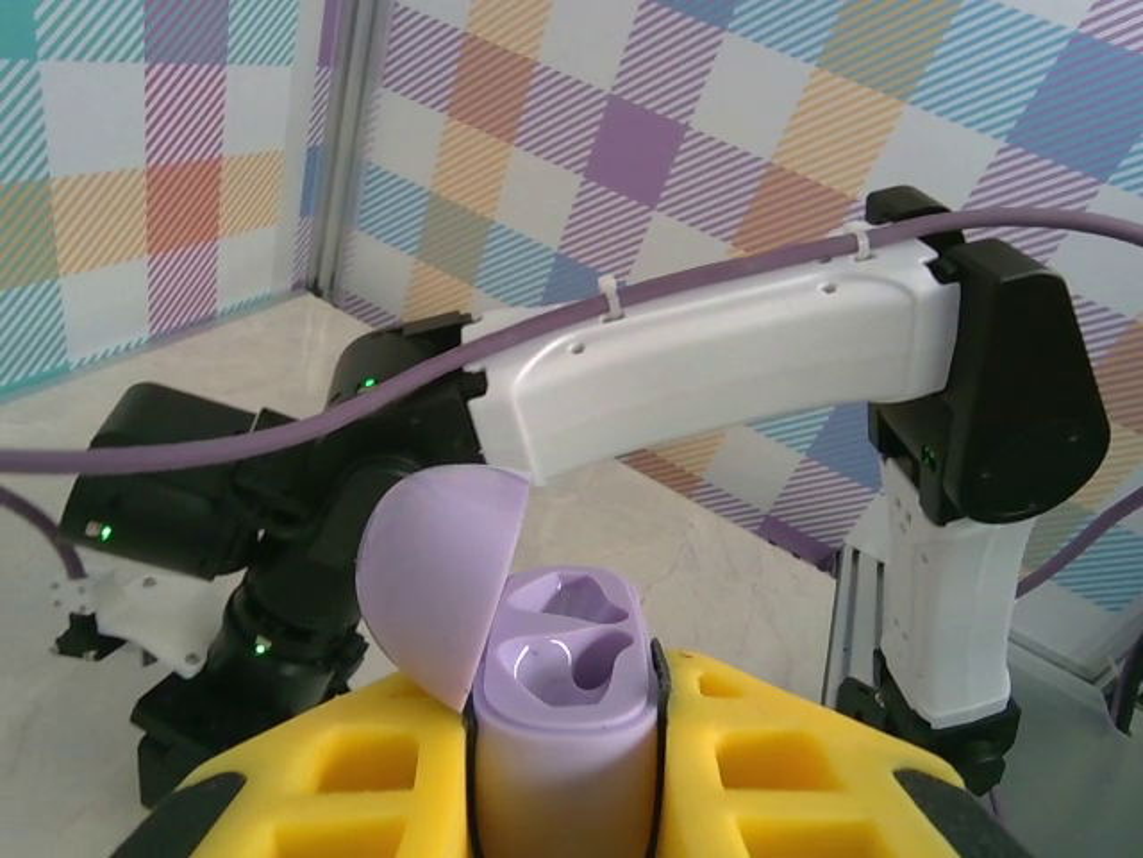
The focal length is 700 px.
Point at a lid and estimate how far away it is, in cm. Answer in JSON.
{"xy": [442, 531], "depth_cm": 7.1}
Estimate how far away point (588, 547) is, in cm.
66.1
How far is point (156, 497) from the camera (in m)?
0.26
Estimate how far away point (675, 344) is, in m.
0.25
